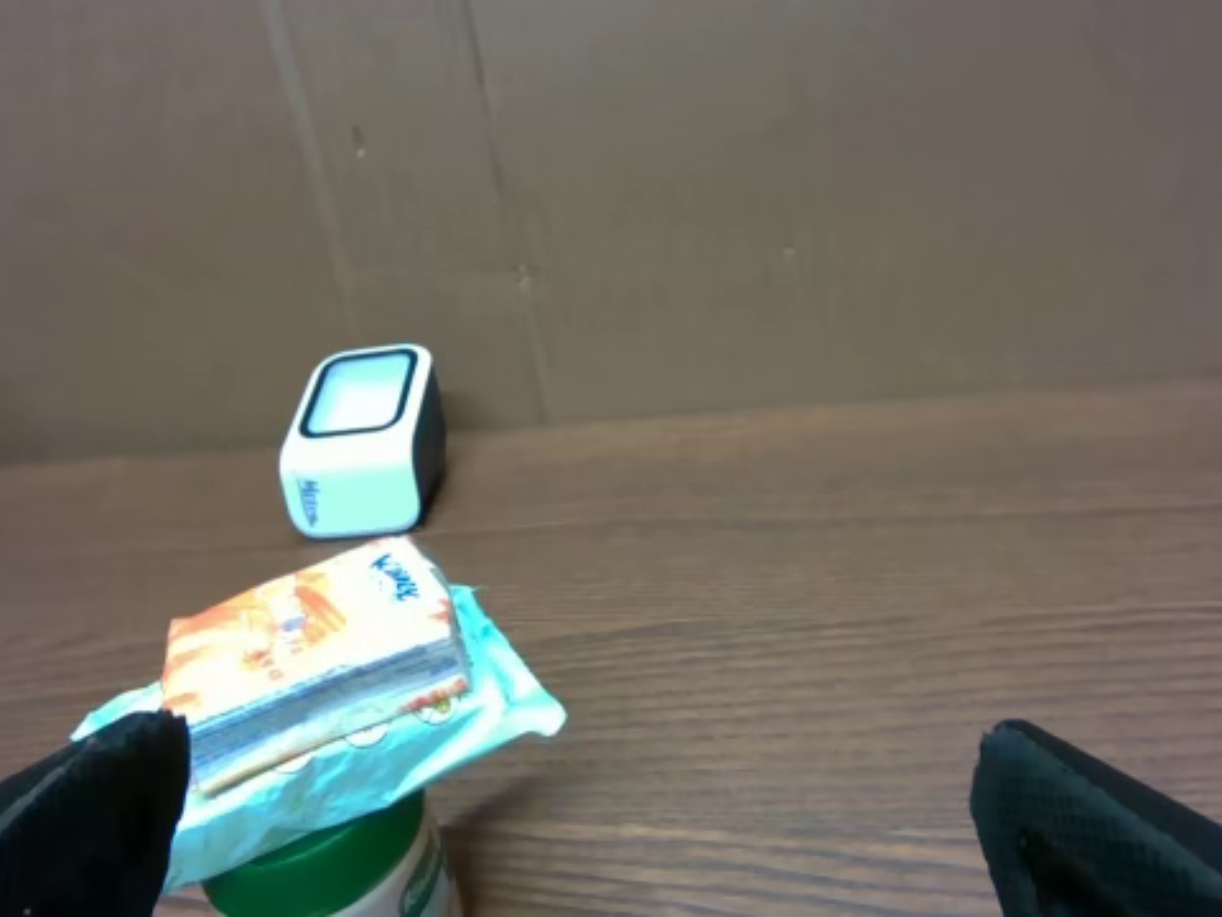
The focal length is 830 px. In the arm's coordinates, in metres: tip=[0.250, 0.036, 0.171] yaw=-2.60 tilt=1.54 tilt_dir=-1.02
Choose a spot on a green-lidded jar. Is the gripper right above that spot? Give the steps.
Green-lidded jar: pixel (362, 869)
Going straight down, the gripper lands: below the picture
Gap right in the picture ≈ -0.078 m
Gap up in the picture ≈ 0.077 m
Picture right, in the arm's axes = (cos(yaw), sin(yaw)) = (cos(-2.60), sin(-2.60)) = (-0.857, -0.516)
Picture up, in the arm's axes = (-sin(yaw), cos(yaw)) = (0.516, -0.857)
Move = gap right × picture right + gap up × picture up = -0.078 × (-0.857, -0.516) + 0.077 × (0.516, -0.857) = (0.107, -0.026) m
New position = tip + move = (0.250, 0.036) + (0.107, -0.026) = (0.357, 0.010) m
Distance to move = √(0.107² + (-0.026)²) = 0.110 m
Lined up (within 0.02 m)? 0.110 ≥ 0.02, so no
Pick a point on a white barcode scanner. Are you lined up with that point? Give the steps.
White barcode scanner: pixel (362, 457)
Going straight down, the gripper lands: below the picture
Gap right in the picture ≈ -0.162 m
Gap up in the picture ≈ 0.383 m
Picture right, in the arm's axes = (cos(yaw), sin(yaw)) = (cos(-2.60), sin(-2.60)) = (-0.857, -0.516)
Picture up, in the arm's axes = (-sin(yaw), cos(yaw)) = (0.516, -0.857)
Move = gap right × picture right + gap up × picture up = -0.162 × (-0.857, -0.516) + 0.383 × (0.516, -0.857) = (0.336, -0.245) m
New position = tip + move = (0.250, 0.036) + (0.336, -0.245) = (0.586, -0.209) m
Distance to move = √(0.336² + (-0.245)²) = 0.416 m
Lined up (within 0.02 m)? 0.416 ≥ 0.02, so no
